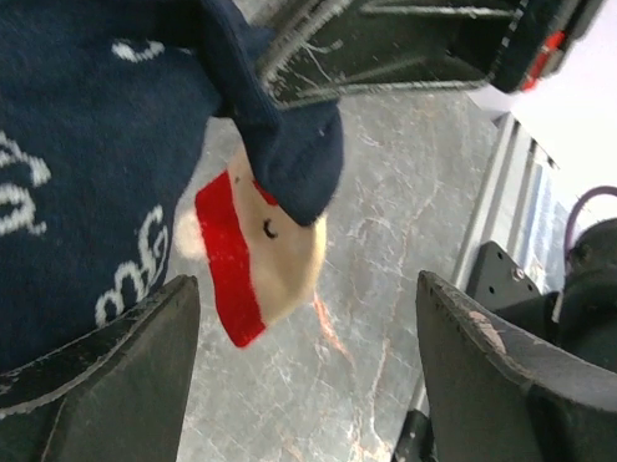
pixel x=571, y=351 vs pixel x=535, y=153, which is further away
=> pixel x=535, y=153
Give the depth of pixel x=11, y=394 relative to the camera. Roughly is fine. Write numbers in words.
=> seven centimetres
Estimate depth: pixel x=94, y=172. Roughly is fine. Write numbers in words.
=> ten centimetres
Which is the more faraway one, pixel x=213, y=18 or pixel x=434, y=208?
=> pixel x=434, y=208
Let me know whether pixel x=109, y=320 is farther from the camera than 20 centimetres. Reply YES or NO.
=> NO
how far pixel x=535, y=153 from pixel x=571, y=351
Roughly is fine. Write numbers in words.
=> thirty-four centimetres
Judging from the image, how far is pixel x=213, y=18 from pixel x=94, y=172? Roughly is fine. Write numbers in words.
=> four centimetres
